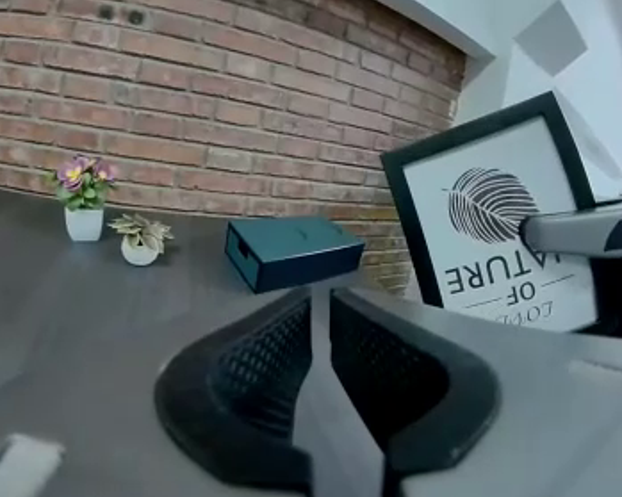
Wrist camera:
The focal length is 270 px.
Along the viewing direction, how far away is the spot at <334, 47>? around 56.4 centimetres
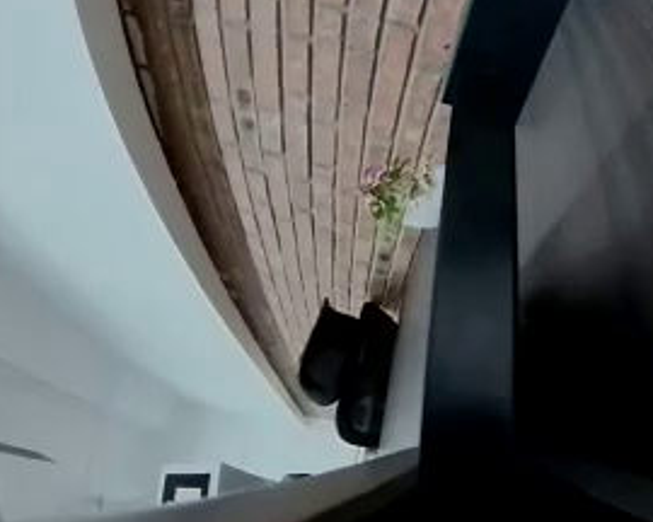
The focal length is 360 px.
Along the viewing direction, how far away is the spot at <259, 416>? around 420.3 centimetres
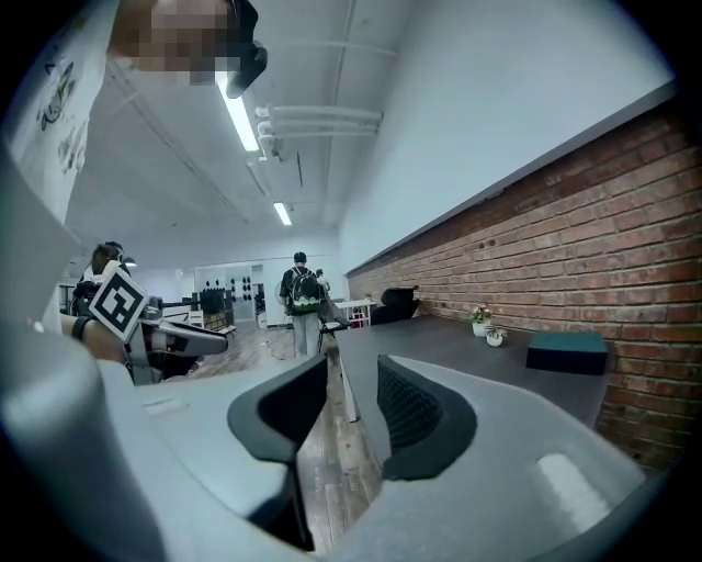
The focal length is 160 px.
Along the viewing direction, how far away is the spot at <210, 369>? around 187.1 centimetres
